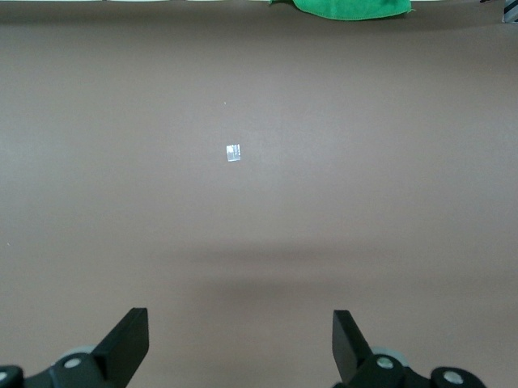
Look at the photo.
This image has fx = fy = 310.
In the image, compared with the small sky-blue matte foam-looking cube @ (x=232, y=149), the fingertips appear lower.
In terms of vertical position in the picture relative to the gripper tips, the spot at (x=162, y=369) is further down.
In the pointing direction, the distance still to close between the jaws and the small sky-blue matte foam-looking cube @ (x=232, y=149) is 42.6 cm.
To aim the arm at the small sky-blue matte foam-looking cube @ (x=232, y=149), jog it 4.4 cm to the left and 11.3 cm up.
